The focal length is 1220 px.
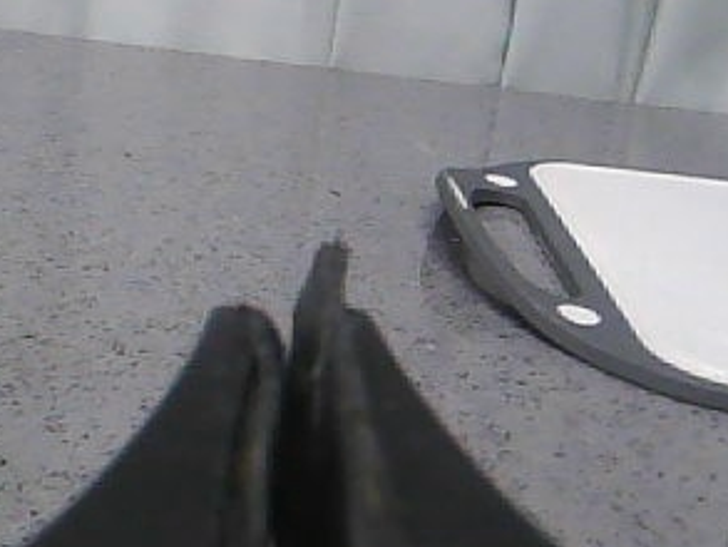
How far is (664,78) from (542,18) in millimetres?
94

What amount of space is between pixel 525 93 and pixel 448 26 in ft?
0.227

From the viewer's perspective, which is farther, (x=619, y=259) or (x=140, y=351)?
(x=619, y=259)

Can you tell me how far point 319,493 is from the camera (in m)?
0.103

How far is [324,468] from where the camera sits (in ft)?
0.339

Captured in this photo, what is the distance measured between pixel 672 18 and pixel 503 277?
40.4cm

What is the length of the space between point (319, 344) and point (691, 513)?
25.7 cm

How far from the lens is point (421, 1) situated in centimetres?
77.3

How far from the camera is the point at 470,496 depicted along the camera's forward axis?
0.088 m

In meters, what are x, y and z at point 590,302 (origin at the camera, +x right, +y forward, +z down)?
(0.083, 0.461, 0.010)

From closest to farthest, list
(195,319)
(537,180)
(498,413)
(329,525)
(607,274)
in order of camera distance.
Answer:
(329,525) < (498,413) < (195,319) < (607,274) < (537,180)

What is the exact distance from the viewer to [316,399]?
0.112 meters

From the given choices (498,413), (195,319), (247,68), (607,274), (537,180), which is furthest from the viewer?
(247,68)

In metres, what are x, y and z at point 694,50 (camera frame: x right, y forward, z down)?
(0.218, 0.806, -0.147)

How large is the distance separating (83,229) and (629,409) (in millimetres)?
214

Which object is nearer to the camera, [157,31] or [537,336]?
[537,336]

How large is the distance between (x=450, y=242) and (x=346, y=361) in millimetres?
410

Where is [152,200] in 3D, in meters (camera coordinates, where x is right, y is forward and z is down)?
(-0.090, 0.514, -0.031)

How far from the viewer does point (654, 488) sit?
0.358m

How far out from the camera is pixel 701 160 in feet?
2.303

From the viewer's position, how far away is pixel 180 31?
0.771m

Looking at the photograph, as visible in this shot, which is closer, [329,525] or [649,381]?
[329,525]

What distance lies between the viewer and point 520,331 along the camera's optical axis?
1.453 feet
